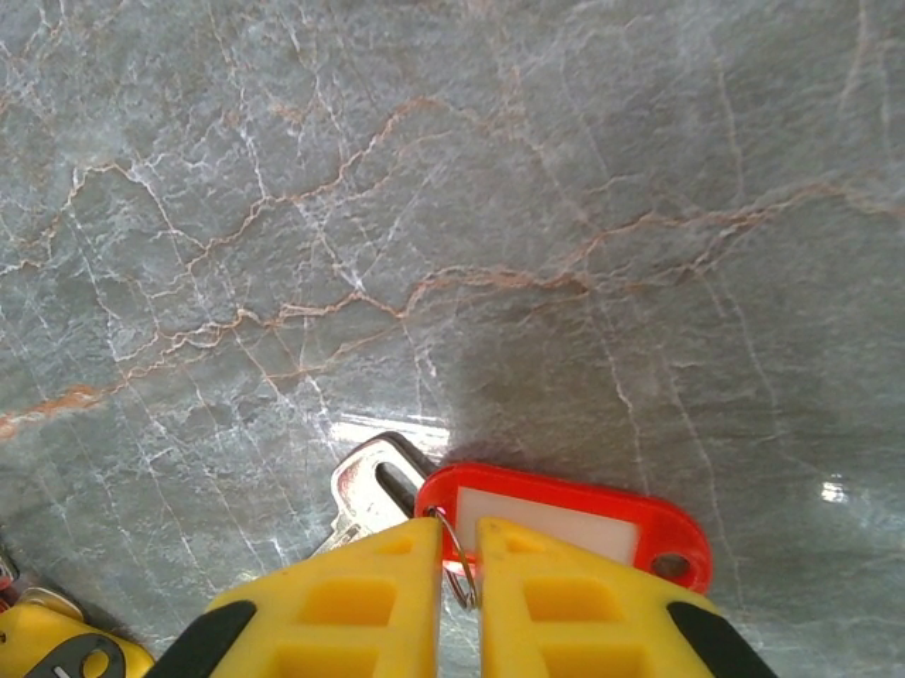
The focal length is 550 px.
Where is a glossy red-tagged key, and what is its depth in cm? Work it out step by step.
Pixel: (645, 533)
Edges: (416, 512), (705, 537)
Apparent size = sqrt((705 - 416)^2 + (537 - 512)^2) = 290 px
Physical size ≈ 4.8 cm
Distance = focal length * physical size / apparent size = 550 * 4.8 / 290 = 9.1 cm
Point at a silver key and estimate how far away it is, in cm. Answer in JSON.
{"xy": [369, 507], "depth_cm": 10.6}
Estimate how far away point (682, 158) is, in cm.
7.3
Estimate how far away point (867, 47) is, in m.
0.063
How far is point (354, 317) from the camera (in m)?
0.096
